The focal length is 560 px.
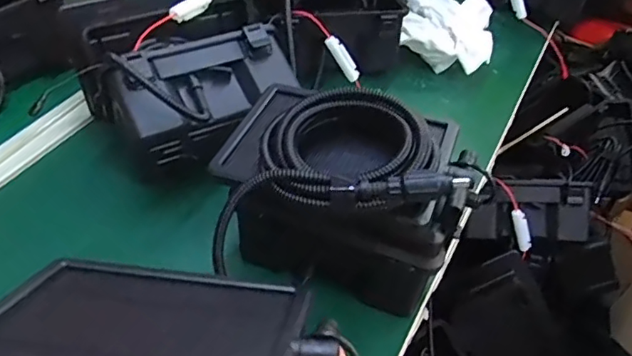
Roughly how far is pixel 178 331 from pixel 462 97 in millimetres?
507

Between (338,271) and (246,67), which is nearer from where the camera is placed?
(338,271)

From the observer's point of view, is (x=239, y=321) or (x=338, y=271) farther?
(x=338, y=271)

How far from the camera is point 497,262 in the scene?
697 mm

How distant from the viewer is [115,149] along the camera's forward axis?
22.49 inches

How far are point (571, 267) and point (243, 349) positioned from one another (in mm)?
592

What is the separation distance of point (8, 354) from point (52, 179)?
319 mm

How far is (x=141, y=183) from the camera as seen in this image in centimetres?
56.8

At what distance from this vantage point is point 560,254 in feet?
2.442

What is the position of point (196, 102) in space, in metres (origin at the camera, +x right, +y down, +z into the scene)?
(-0.108, -0.069, 0.516)

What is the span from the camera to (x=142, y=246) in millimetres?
540

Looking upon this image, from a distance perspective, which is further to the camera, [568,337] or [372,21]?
[568,337]

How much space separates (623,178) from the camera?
0.946m

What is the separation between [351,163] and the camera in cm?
44.1

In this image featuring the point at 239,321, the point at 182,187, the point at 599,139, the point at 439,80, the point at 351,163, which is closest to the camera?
the point at 239,321

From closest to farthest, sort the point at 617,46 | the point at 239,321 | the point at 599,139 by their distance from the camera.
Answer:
the point at 239,321, the point at 599,139, the point at 617,46

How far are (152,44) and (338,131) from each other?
218mm

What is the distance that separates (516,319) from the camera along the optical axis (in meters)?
0.692

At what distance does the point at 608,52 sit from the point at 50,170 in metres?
0.953

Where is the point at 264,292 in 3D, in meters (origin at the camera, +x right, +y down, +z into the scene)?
(-0.030, 0.068, 0.336)

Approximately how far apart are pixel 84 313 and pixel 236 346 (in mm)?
87

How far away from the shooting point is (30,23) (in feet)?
2.029

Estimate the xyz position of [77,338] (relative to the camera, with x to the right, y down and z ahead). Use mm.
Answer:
(-121, 81, 291)
